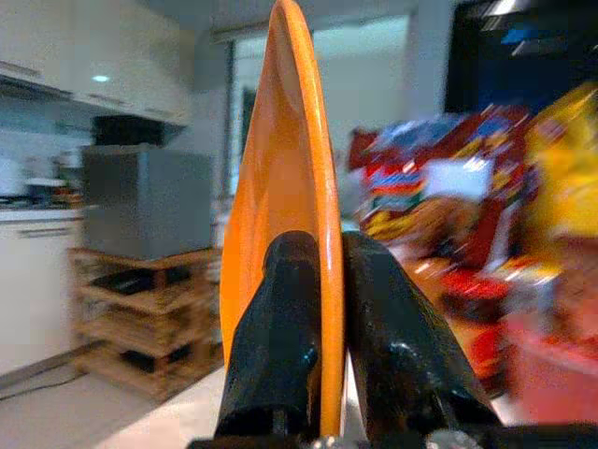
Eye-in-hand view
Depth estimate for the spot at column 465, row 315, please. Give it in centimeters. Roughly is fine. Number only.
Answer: 34
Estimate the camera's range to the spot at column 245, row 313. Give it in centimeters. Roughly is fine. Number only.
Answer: 7
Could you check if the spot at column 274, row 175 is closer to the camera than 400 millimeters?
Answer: Yes.
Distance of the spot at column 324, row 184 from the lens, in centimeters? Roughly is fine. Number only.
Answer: 7
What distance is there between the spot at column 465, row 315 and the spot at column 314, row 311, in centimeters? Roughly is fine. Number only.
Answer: 32
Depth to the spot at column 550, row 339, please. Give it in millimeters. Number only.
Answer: 294
